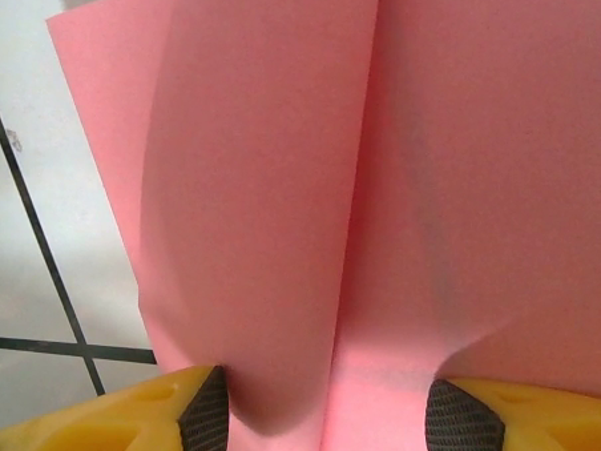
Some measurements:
Which of these is closer to the viewer: pixel (467,145) or pixel (64,0)? Use a full sentence. When pixel (467,145) and pixel (64,0) are compared by distance to the camera, the closer is pixel (467,145).
Give me the range from the camera to the paper at pixel (263,165). [inches] Answer in a sentence. The distance between the camera and the paper at pixel (263,165) comes out to 3.1 inches.
How far does the camera sit from pixel (412,276)? [inches] Use a full sentence. Judging by eye, pixel (412,276) is 3.0 inches from the camera.
What's the camera depth reading for pixel (375,379)? [inches] Tell me briefly. The depth of pixel (375,379) is 3.4 inches.
Pixel (4,450) vs pixel (149,266): is the first one farther from the camera? no
